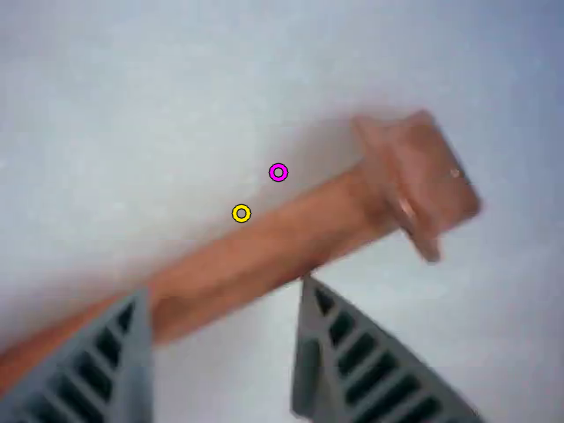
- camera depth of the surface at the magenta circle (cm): 13.4
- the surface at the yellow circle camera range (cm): 13.0
